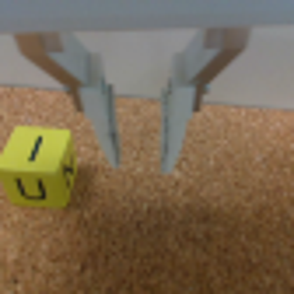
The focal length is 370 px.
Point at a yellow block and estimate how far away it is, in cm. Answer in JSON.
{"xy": [36, 166], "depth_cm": 20.1}
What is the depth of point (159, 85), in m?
0.299
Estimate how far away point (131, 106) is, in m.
0.291
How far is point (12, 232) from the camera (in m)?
0.214
